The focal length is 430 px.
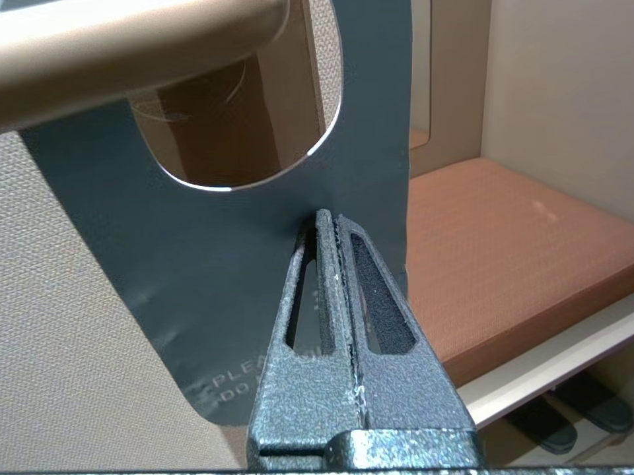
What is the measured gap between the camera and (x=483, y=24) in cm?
90.1

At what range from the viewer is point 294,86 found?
14.8 centimetres

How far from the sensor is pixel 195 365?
0.149 m

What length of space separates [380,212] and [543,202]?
0.834m

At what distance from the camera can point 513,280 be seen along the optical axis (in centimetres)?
68.9

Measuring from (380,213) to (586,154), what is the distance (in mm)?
838

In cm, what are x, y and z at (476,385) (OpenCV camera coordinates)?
(23.3, 21.8, 64.2)

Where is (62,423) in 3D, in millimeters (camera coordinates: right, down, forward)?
(-114, 83, 184)

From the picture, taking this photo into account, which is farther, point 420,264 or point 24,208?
point 420,264

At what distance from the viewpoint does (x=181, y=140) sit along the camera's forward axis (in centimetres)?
14.0

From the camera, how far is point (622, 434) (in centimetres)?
92.9

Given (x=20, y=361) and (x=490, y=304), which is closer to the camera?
(x=20, y=361)

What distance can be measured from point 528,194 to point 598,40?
0.287 metres

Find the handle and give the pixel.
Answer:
[69,60]

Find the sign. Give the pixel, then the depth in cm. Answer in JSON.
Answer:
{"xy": [187, 264], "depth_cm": 12.7}

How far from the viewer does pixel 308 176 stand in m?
0.123

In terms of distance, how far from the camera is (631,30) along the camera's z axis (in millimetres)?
679

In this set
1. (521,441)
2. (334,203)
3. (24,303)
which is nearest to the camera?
(334,203)

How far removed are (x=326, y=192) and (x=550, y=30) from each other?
2.819 feet

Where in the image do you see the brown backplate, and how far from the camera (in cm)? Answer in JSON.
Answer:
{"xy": [214, 132], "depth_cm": 14.2}
